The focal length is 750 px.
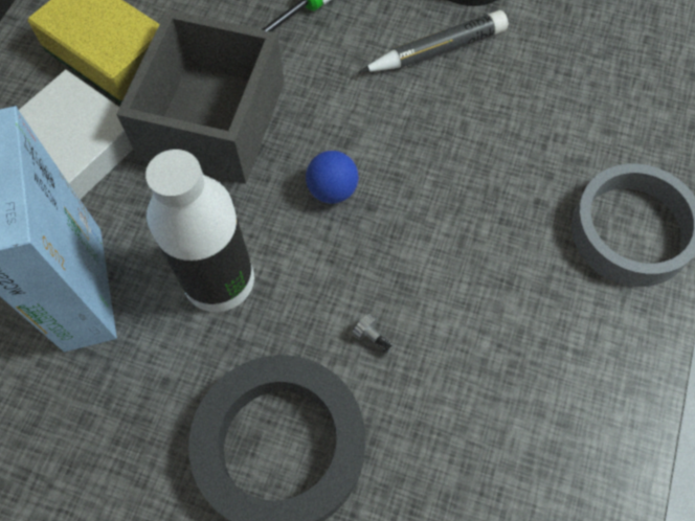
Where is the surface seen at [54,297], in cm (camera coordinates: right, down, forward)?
(-17.6, 2.2, 45.9)

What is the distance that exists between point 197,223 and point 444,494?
236 mm

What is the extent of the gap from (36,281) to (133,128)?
0.545ft

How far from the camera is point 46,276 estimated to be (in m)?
0.434

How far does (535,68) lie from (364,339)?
28.3cm

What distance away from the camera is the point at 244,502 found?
0.466 metres

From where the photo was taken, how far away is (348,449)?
479mm

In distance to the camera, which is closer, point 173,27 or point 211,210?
point 211,210

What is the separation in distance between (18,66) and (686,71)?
56.4cm

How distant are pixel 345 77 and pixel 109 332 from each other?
0.282 metres

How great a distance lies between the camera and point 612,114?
614 millimetres

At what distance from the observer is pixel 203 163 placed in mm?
579

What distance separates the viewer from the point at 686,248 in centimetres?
53.5

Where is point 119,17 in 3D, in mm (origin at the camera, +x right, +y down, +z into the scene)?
(-183, -196, 614)

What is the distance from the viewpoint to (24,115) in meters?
0.589

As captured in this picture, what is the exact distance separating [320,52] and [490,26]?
146mm

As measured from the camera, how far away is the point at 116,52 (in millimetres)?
599

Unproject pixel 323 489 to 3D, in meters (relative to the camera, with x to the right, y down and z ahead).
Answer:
(-0.015, 0.143, 0.469)

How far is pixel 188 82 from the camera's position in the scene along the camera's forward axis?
629mm
